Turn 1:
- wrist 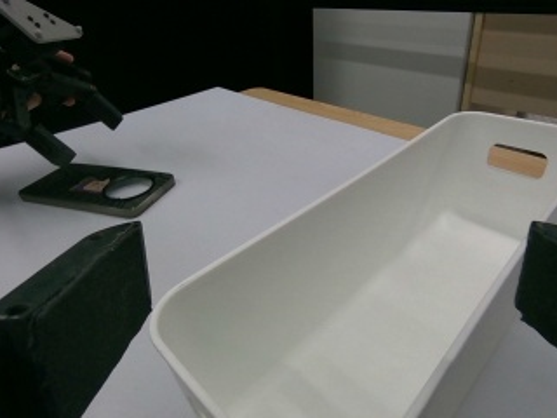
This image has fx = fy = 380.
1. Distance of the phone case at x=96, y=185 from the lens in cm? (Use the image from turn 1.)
43
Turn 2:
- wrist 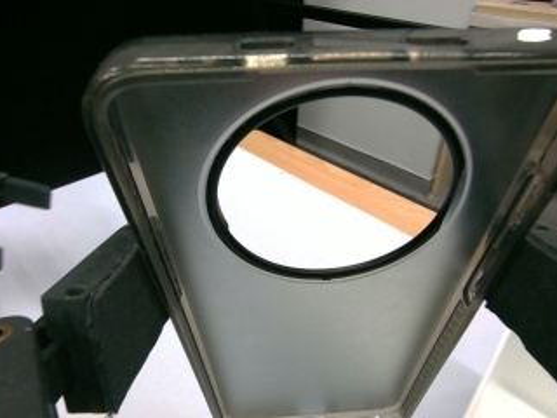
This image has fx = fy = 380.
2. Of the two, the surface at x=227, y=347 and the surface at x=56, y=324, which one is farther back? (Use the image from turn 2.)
surface at x=227, y=347
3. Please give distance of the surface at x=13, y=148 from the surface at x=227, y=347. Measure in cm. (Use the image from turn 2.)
101
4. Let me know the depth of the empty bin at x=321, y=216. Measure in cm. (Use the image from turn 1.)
20
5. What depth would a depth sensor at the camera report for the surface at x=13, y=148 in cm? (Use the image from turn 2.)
90
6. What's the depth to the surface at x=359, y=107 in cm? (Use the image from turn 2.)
167
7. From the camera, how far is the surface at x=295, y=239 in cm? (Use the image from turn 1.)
19
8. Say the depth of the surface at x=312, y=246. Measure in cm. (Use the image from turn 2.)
45
